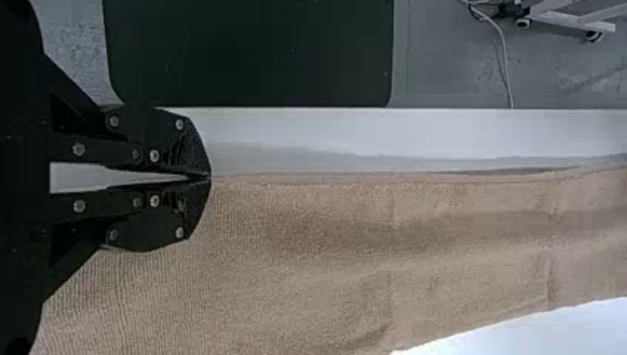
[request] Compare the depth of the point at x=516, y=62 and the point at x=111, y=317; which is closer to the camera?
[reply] The point at x=111, y=317.
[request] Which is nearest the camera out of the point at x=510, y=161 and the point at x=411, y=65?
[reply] The point at x=510, y=161.
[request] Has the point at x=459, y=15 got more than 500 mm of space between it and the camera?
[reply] Yes.
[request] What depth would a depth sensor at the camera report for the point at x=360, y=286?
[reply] Approximately 257 mm.
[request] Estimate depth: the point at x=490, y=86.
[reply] Approximately 1224 mm.
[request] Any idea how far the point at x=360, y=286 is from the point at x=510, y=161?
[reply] Approximately 193 mm.
